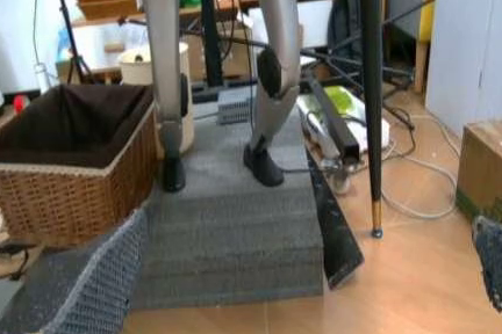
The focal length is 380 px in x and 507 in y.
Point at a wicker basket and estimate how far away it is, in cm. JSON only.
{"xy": [54, 204], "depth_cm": 95.5}
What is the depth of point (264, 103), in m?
1.062
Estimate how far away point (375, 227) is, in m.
1.138
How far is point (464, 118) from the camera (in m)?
1.556
